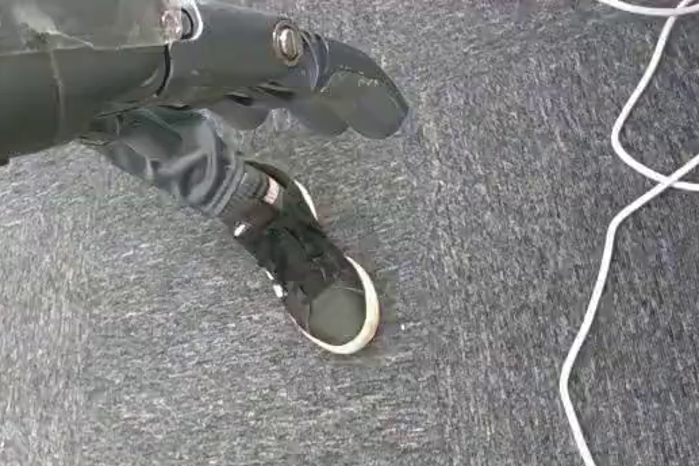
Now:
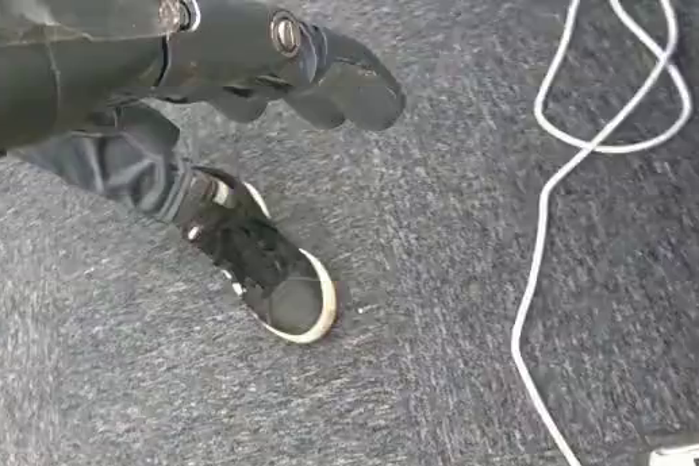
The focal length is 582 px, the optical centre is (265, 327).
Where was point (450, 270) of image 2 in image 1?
[502, 296]
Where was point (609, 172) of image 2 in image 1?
[685, 210]
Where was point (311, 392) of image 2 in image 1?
[343, 405]
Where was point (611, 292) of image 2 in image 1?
[674, 338]
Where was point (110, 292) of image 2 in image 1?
[147, 278]
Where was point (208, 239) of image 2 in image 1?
[253, 238]
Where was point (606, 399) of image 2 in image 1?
[656, 450]
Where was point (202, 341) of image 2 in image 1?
[235, 338]
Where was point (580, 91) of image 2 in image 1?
[663, 120]
